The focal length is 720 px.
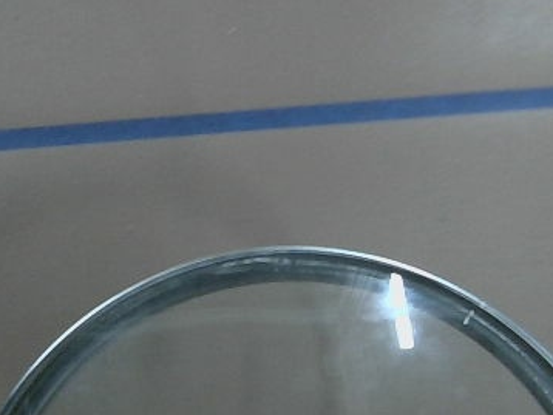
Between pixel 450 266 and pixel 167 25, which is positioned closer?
pixel 450 266

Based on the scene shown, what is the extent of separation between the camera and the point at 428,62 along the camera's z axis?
331 millimetres

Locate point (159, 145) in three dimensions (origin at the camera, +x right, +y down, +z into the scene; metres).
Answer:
(-0.052, -0.028, 0.323)

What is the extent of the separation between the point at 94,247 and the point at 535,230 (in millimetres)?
191

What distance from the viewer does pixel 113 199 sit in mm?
318

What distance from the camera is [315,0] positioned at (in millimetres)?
338

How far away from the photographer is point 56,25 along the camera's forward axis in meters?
0.335

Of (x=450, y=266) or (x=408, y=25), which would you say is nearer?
(x=450, y=266)

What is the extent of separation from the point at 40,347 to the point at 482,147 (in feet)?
0.695

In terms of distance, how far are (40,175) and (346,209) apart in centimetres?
13.7

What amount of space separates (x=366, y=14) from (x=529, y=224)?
11.8 cm

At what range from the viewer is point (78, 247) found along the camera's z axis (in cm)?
31.3

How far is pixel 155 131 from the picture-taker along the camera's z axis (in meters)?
0.324

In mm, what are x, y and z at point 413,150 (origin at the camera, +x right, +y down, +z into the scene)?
(60, -25, 323)

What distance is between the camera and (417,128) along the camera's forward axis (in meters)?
0.325

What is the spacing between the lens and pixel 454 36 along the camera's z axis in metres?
0.334

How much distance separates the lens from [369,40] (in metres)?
0.334

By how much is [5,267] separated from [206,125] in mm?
109

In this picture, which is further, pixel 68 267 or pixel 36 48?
pixel 36 48

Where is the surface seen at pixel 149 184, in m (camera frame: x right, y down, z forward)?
(-0.057, -0.010, 0.319)
